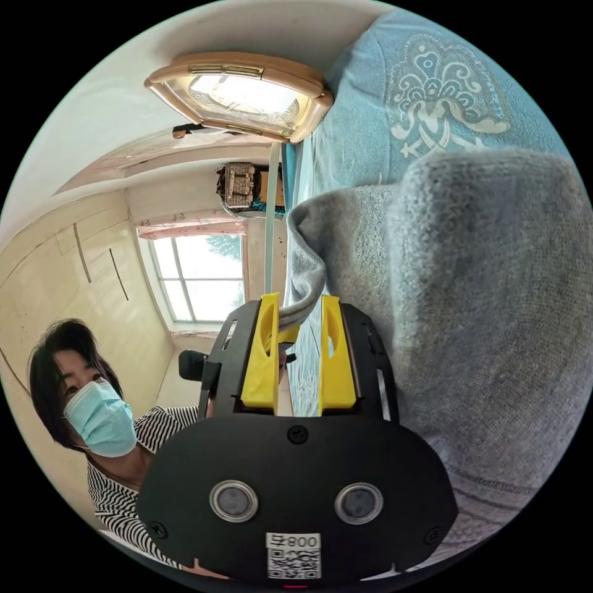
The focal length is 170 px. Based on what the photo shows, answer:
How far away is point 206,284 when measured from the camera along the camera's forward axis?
10.301 ft

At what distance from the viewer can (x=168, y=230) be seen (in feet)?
7.372

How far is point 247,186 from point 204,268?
1980 millimetres

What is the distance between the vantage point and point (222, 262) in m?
2.865

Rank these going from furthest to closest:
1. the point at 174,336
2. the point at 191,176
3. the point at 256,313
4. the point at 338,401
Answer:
the point at 174,336 → the point at 191,176 → the point at 256,313 → the point at 338,401

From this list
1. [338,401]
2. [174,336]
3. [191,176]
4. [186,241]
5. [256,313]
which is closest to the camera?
[338,401]

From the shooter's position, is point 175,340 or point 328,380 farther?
point 175,340

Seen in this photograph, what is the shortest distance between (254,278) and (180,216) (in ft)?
5.281

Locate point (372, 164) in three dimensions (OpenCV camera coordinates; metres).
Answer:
(0.070, -0.121, 0.118)

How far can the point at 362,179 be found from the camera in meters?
0.139

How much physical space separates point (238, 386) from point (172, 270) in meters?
3.715

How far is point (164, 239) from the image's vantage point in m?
2.440

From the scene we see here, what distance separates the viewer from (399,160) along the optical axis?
8.6cm

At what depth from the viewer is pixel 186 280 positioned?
3.033 m

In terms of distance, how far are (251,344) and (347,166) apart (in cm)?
20.9

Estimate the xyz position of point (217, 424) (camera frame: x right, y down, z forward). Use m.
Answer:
(-0.025, 0.040, 0.045)

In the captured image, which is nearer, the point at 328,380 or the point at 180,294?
the point at 328,380

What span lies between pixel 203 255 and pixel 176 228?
0.671 meters

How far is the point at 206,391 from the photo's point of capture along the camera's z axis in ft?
0.205

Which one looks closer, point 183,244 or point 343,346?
point 343,346

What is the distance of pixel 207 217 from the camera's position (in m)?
2.181

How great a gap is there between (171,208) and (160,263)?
3.951 ft

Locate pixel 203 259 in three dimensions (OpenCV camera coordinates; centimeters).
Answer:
(-163.3, -72.8, 280.6)
